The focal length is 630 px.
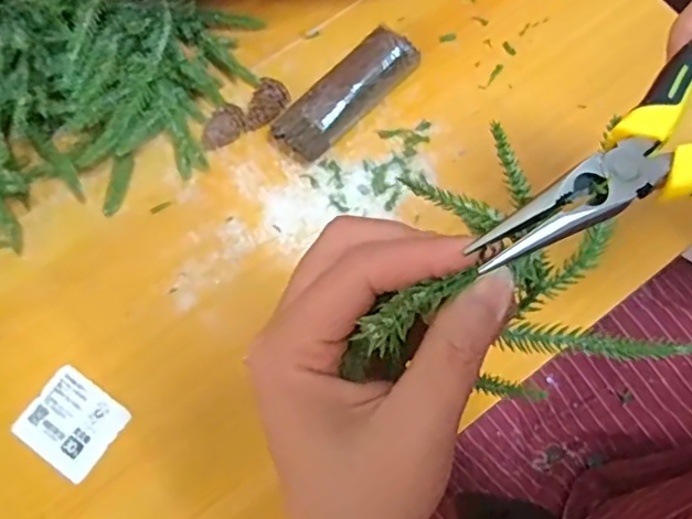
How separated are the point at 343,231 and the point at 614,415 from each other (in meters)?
0.311

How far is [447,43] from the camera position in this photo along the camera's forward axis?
45.9cm

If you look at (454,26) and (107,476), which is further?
(454,26)

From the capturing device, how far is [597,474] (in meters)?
0.410

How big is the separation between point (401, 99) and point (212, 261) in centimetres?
17.1

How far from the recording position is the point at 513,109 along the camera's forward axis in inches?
17.16

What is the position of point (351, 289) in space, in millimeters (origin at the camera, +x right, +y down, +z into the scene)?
(3, 8, 181)

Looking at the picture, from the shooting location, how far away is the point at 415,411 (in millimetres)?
179

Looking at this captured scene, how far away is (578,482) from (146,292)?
31.7 centimetres

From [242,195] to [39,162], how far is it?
15.1cm

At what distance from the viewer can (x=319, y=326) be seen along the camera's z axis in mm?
183

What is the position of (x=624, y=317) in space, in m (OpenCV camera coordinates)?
(0.203, 0.043, 0.432)

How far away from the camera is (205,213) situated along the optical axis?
46.0 centimetres

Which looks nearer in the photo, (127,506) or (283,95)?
(127,506)

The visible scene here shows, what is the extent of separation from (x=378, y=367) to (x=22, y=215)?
377 millimetres

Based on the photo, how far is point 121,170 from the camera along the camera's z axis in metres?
0.482

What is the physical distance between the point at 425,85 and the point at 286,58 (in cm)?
10.6

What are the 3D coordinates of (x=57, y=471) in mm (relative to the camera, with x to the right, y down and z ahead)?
(-166, 127, 426)

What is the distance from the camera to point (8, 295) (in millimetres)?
478

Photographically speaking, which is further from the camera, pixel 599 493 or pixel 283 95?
pixel 283 95

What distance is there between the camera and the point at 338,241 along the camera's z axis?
19.8cm
